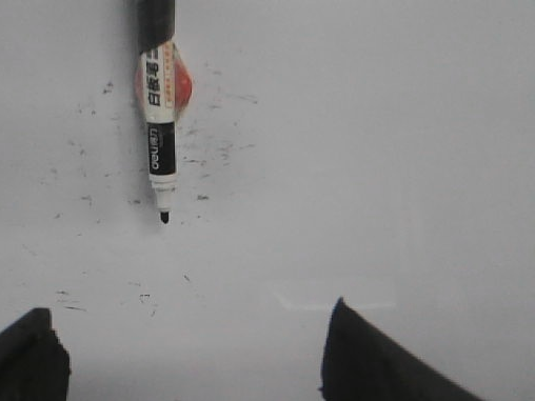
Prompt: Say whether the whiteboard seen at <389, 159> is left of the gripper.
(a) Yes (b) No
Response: b

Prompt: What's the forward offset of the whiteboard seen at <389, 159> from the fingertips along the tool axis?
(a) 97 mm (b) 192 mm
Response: b

